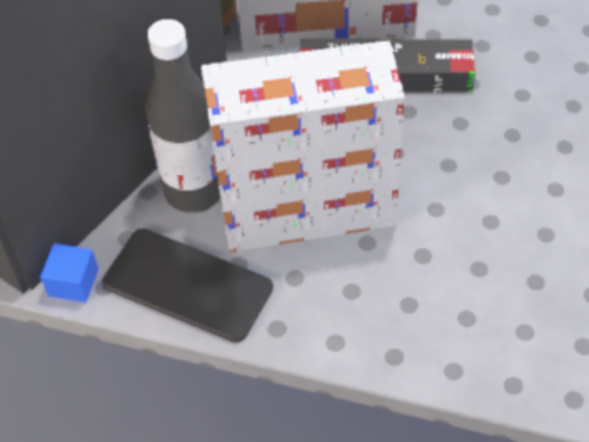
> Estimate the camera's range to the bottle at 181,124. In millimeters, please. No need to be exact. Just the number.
1105
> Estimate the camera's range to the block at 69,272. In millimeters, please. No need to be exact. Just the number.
1148
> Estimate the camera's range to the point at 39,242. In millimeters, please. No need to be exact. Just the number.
1147
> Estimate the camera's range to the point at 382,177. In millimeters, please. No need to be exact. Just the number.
1130
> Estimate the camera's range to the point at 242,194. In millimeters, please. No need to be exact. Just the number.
1117
